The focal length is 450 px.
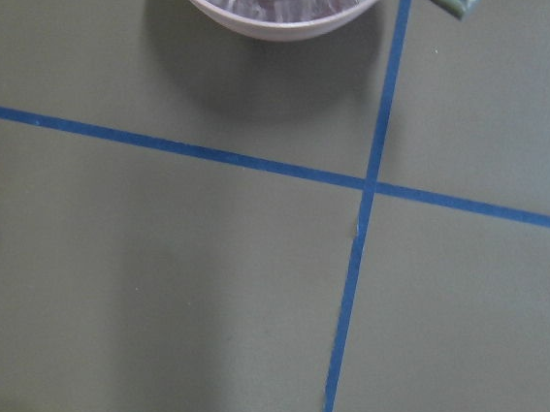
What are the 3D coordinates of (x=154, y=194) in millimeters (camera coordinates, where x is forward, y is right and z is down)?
(382, -103, -10)

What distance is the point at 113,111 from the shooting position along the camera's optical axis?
38.2 centimetres

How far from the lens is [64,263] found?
37.8cm

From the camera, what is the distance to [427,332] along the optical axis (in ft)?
1.27

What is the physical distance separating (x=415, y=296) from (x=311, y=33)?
23.2cm

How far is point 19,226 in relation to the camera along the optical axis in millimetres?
378

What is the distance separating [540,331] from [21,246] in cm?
45.1

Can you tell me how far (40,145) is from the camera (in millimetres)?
379

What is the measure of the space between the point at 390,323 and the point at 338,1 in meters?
0.26

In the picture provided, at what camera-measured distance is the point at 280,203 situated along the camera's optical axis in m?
0.39

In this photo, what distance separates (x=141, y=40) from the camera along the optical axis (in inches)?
15.11

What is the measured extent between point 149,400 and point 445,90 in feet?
1.21

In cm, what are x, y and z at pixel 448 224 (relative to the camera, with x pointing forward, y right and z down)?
(38.9, 15.0, 1.6)

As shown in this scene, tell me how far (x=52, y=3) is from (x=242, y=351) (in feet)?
1.12

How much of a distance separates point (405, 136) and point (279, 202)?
0.404 feet

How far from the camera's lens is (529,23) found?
15.57 inches

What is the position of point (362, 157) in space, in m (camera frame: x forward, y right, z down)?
(0.388, 0.075, -0.042)

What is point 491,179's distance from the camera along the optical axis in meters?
0.39
